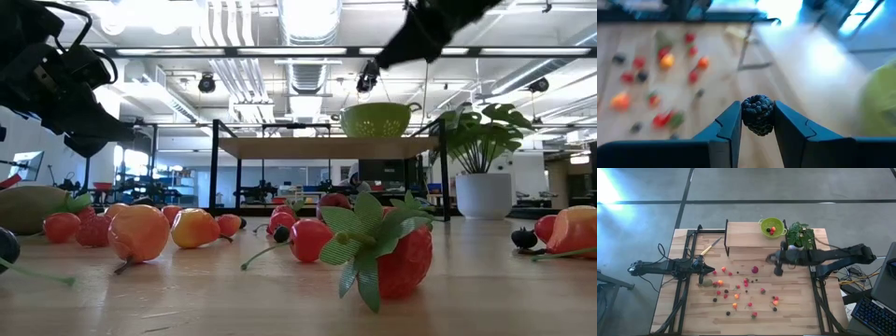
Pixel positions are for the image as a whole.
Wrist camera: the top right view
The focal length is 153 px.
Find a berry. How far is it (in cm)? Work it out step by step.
Pixel: (747, 117)
Opposite edges: (758, 94), (758, 135)
Span in pixels = 135 - 94 = 41 px
True span ≈ 2.7 cm
Distance = focal length · true span / span in pixels = 153 · 2.7 / 41 = 10.1 cm
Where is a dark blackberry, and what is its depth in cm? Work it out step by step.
Pixel: (758, 114)
Opposite edges: (758, 94), (758, 135)
Span in pixels = 135 - 94 = 41 px
True span ≈ 2.7 cm
Distance = focal length · true span / span in pixels = 153 · 2.7 / 41 = 10.1 cm
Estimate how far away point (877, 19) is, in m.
2.991
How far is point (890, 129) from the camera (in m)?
0.149
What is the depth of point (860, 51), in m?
2.196
